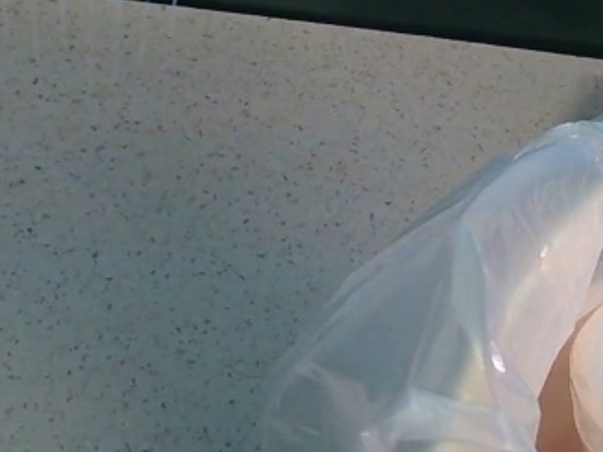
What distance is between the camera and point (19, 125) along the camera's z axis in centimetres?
46.1

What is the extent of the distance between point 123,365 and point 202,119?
7.12 inches

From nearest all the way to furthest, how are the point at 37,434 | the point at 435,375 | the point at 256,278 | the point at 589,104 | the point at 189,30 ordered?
the point at 435,375
the point at 37,434
the point at 256,278
the point at 189,30
the point at 589,104

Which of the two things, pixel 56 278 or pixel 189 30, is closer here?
pixel 56 278

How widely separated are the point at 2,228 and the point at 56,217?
2.8 centimetres

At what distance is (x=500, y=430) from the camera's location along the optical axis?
0.227ft

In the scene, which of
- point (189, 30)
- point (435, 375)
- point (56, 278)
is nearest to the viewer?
point (435, 375)

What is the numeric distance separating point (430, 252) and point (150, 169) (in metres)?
0.388

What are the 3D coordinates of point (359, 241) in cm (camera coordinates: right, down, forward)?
(3.9, 1.1, 47.8)

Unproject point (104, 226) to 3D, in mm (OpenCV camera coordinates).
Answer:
(-113, 2, 437)

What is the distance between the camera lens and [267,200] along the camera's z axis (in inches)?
18.75

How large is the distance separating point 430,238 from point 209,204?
1.218 ft

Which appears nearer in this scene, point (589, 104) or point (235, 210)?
point (235, 210)

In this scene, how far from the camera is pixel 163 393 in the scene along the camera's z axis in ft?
1.284

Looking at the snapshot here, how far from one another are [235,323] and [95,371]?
8.1 cm

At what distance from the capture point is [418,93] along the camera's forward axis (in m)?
0.568

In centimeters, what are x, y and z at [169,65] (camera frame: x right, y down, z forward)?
(-8.7, -10.7, 51.7)

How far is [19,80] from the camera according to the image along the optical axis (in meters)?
0.478

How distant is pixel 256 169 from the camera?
1.601ft

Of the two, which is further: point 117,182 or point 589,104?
point 589,104

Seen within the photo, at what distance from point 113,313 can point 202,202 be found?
0.093 metres

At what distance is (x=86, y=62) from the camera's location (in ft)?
1.639

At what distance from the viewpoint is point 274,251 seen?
0.458 meters
